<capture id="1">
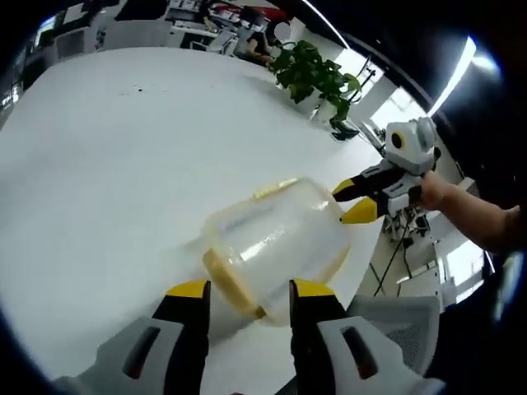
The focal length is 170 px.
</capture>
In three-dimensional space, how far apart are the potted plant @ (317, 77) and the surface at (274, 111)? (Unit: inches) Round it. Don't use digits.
eight inches
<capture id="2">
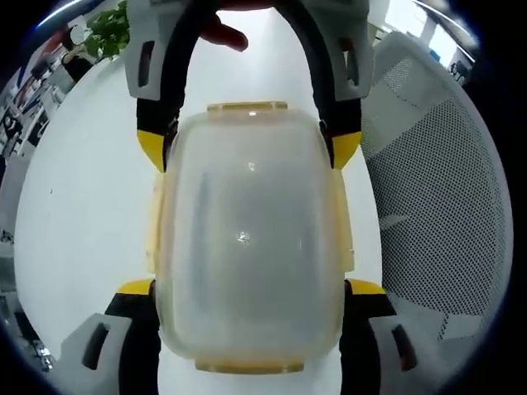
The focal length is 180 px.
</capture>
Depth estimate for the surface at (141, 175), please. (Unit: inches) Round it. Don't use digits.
seven inches
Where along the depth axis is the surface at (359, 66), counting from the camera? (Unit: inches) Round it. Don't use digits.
three inches
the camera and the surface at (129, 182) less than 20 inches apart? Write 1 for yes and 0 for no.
1
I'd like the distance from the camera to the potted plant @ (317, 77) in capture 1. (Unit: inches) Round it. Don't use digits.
nineteen inches
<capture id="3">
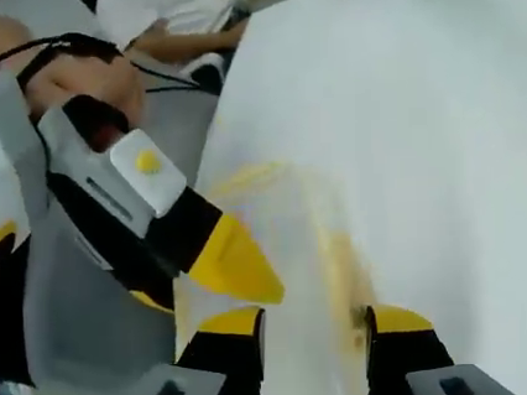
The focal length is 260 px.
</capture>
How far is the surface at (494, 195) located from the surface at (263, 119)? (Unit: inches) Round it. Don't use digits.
ten inches
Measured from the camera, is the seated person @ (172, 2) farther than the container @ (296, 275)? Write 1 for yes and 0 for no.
1
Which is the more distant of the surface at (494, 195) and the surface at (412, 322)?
the surface at (494, 195)
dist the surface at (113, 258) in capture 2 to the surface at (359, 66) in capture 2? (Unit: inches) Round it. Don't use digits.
eleven inches
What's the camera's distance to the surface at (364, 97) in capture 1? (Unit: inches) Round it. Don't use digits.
one hundred fifty-six inches
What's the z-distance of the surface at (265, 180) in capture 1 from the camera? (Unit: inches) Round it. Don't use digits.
twelve inches
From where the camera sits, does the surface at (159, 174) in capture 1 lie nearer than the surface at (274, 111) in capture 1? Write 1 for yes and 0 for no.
1
